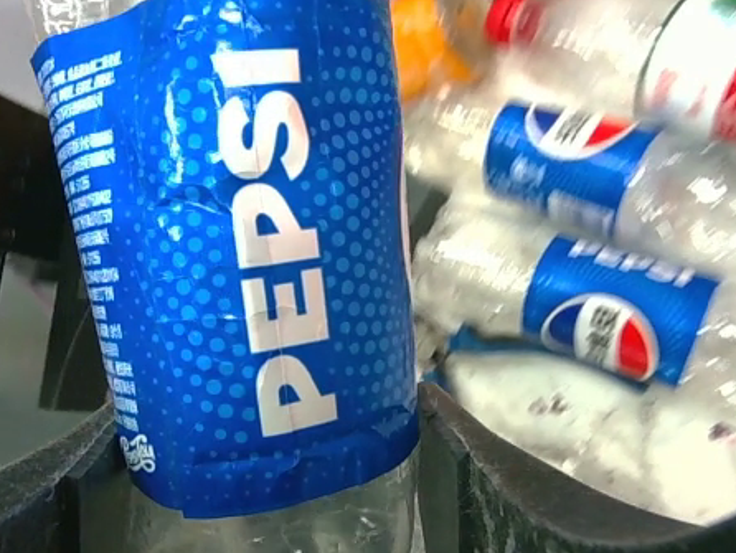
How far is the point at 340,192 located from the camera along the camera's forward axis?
9.7cm

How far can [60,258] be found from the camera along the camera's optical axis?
21.8cm

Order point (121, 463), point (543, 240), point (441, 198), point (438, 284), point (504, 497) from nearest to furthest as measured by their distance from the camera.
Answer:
point (504, 497), point (121, 463), point (543, 240), point (438, 284), point (441, 198)

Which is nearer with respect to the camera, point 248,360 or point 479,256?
point 248,360

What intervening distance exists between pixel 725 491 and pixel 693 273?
0.356 feet

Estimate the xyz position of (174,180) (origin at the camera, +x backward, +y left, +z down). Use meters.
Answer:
(-0.090, 0.027, -0.013)

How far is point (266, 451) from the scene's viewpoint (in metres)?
0.094

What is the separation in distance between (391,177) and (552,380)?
0.296 m

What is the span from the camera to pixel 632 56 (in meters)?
0.327

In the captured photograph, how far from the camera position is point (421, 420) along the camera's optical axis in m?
0.122

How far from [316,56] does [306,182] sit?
1.8 centimetres

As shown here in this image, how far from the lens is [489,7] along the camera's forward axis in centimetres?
38.9

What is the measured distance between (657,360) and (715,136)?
10.7 centimetres

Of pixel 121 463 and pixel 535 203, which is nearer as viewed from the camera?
pixel 121 463

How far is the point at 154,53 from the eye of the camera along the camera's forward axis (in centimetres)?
8.9

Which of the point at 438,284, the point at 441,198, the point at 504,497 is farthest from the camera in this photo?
the point at 441,198

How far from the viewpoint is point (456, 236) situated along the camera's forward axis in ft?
1.278

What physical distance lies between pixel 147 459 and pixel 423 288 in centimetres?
30.8

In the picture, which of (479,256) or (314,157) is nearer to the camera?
(314,157)

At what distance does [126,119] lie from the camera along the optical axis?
0.301 feet

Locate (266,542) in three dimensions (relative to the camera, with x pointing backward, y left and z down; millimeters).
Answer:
(-106, 17, 45)

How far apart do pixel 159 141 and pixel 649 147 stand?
27.7 cm

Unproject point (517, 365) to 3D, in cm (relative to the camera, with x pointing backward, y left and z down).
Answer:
(-38.6, -8.7, 5.3)
